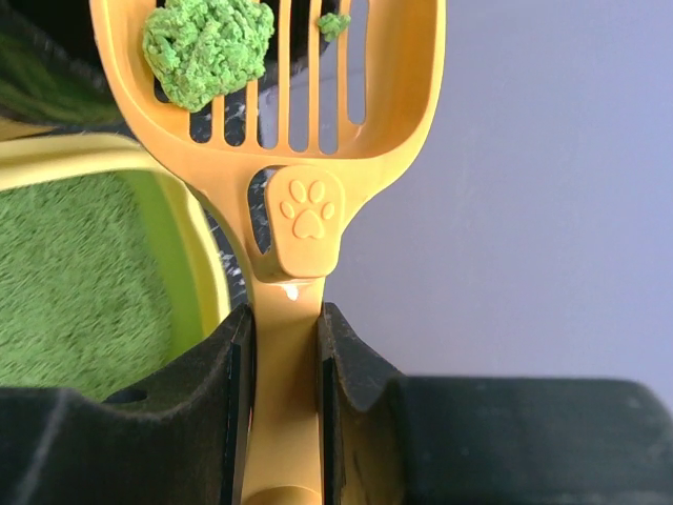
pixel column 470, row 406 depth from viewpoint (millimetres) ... 34
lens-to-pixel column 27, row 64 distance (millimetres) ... 161
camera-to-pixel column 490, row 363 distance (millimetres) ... 595
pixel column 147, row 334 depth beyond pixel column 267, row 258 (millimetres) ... 357
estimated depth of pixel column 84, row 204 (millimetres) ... 437
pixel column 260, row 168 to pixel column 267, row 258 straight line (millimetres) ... 25
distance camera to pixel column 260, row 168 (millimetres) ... 123
